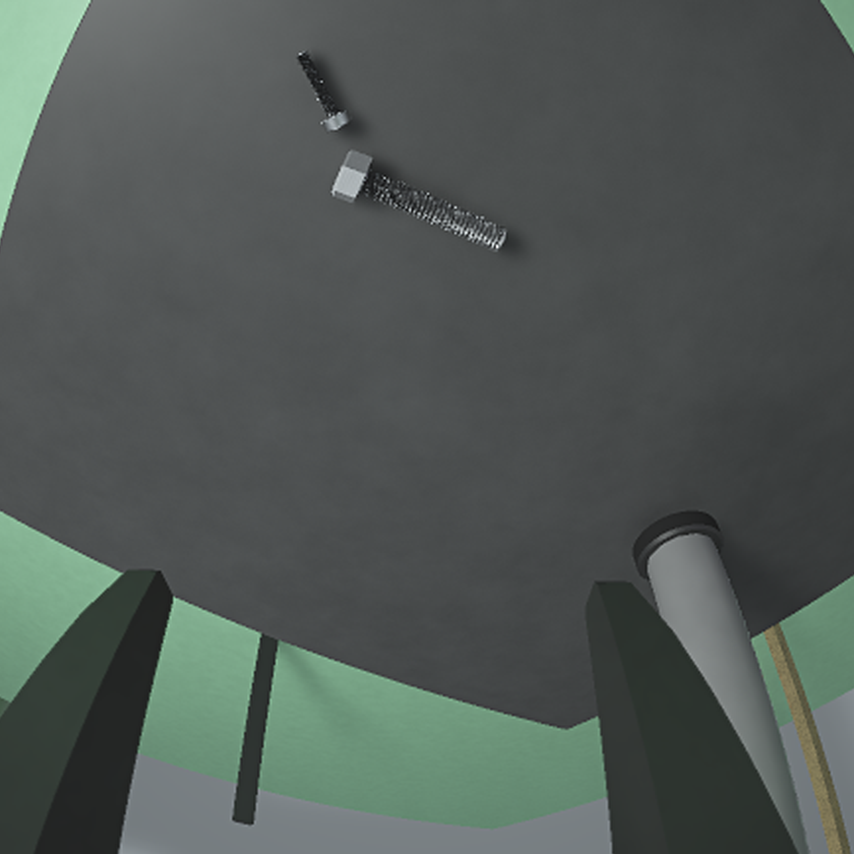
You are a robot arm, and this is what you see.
the bolt near (323, 95) L/R of the fingertips - left
required lateral move for the point at (209, 272) - left
closer_to_gripper the point at (105, 368) vs the bolt near (414, 201) - the bolt near (414, 201)
